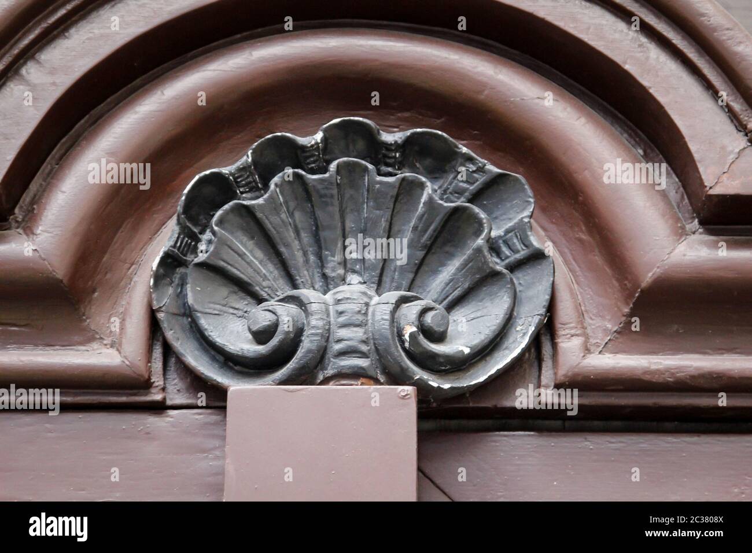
**Could you tell me how long the carved shell ornament is in the real world?
A) 254 millimeters
B) 1031 millimeters
C) 512 millimeters
D) 126 millimeters**
A

**What's the distance from my viewpoint to the rectangular wooden block?
A) 2953 millimeters
B) 734 millimeters
C) 5922 millimeters
D) 1472 millimeters**
B

**Work out how far the carved shell ornament is from the camera's viewpoint.
A) 810 millimeters
B) 1541 millimeters**
A

